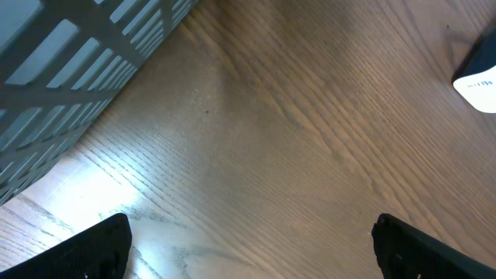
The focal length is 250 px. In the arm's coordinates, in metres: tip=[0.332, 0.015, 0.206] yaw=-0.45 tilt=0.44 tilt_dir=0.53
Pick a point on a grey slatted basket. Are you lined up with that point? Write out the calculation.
Grey slatted basket: at (78, 43)
Where the gripper would land: (203, 150)
Gap right in the image ~ -0.068 m
Gap up in the image ~ 0.074 m
Image right, in the arm's axes = (cos(yaw), sin(yaw)) = (cos(-0.45), sin(-0.45)) = (0.900, -0.435)
Image up, in the arm's axes = (-sin(yaw), cos(yaw)) = (0.435, 0.900)
Move = gap right * image right + gap up * image up = -0.068 * (0.900, -0.435) + 0.074 * (0.435, 0.900) = (-0.029, 0.096) m
Goal = tip + move = (0.332, 0.015) + (-0.029, 0.096) = (0.303, 0.111) m
Distance to move = sqrt((-0.029)**2 + 0.096**2) = 0.100 m
Lined up (within 0.02 m)? 0.100 >= 0.02, so no
